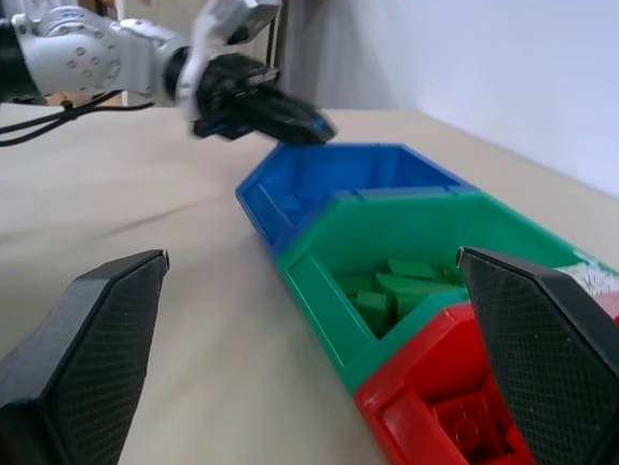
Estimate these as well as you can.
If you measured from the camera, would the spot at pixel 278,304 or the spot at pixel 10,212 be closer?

the spot at pixel 278,304

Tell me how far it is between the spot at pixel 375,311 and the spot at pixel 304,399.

about 7.0 cm

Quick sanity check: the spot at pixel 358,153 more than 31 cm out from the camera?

yes

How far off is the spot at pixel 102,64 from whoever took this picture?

about 31.3 cm

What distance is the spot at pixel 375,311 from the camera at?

about 27.1 cm

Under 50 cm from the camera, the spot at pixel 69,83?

yes

